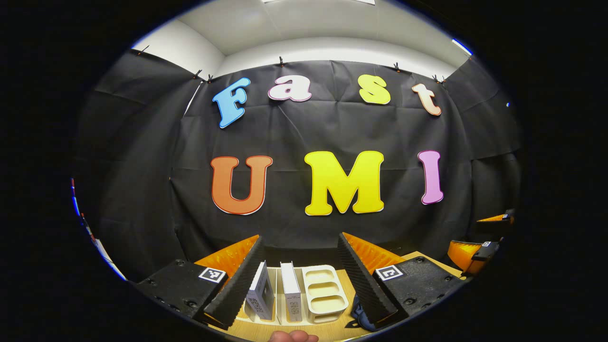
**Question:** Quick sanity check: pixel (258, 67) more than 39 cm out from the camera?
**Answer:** yes

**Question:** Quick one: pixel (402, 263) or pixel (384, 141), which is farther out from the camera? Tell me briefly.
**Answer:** pixel (384, 141)

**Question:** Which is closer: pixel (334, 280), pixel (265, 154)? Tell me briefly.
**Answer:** Looks like pixel (334, 280).

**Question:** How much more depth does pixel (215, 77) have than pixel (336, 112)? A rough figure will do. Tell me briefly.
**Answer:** 11 cm, approximately.

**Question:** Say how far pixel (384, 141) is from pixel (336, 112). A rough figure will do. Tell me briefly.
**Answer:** Somewhere around 27 cm.

